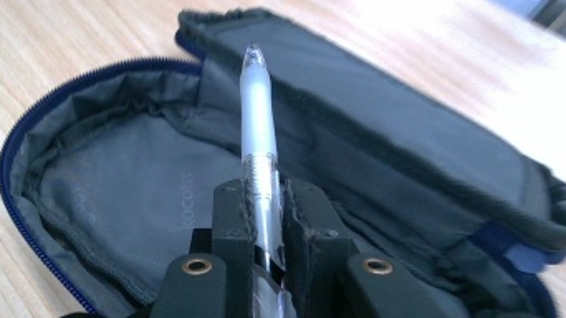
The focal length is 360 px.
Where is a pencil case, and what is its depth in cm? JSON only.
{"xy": [121, 151], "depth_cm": 18.8}
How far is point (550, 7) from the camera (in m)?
1.201
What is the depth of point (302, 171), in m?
0.184
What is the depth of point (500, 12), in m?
0.291
